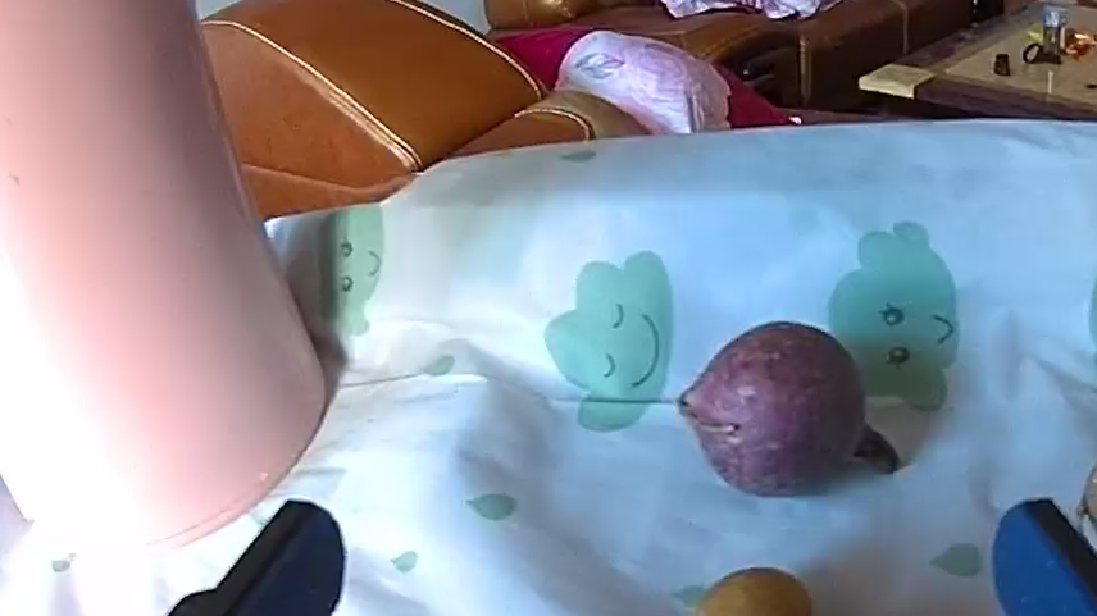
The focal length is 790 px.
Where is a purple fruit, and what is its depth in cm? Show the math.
Location: (777, 411)
Opposite edges: (704, 453), (861, 382)
Size in the image = √((861 − 704)² + (453 − 382)²) = 172 px
True size ≈ 4.6 cm
Depth = focal length × true size ÷ size in the image = 790 × 4.6 ÷ 172 = 21.1 cm
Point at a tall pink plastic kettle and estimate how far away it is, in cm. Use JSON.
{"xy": [16, 53], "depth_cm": 14.6}
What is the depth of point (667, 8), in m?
2.222
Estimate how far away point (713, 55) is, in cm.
195.7
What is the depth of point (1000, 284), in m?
0.248
